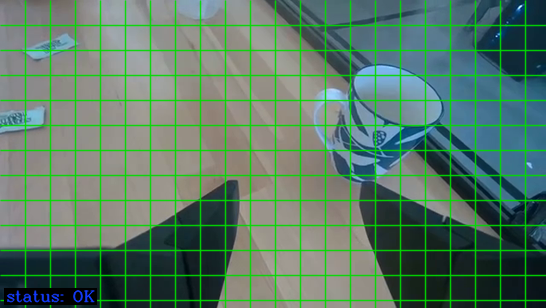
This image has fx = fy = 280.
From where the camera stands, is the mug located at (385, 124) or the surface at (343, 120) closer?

The mug located at (385, 124)

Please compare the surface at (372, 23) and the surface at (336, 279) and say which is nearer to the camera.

The surface at (336, 279)

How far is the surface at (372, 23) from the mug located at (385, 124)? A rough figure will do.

2865 millimeters

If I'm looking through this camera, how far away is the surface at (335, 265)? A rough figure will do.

258 millimeters

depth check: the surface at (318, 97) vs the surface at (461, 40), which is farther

The surface at (461, 40)

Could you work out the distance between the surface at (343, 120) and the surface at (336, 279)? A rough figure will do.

149 millimeters

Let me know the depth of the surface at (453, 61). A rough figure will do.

2379 millimeters

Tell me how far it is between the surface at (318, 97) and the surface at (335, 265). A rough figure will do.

158 millimeters

